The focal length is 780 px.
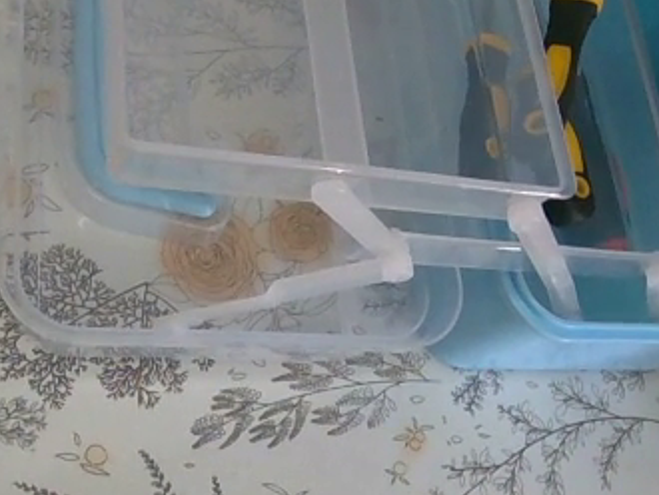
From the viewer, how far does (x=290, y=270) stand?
32.0 centimetres

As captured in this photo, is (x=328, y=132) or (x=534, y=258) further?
(x=534, y=258)

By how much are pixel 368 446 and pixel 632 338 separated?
0.344ft

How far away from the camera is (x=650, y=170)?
0.980 ft

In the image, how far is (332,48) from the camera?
214 millimetres

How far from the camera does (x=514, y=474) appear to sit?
0.328 meters

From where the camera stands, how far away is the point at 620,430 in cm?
36.2

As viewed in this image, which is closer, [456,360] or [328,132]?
[328,132]

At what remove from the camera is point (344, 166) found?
0.616 ft

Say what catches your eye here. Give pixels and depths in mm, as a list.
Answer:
- screwdriver (568, 152): 220 mm

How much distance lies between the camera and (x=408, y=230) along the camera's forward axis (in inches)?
9.31

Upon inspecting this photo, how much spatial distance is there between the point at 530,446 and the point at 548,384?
32mm

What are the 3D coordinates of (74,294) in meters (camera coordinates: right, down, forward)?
(-0.093, 0.017, 0.277)

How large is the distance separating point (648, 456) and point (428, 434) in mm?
118

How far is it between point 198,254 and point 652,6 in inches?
10.55

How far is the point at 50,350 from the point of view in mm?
265

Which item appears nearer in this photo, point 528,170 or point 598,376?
point 528,170

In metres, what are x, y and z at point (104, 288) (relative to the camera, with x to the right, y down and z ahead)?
(-0.083, 0.015, 0.283)
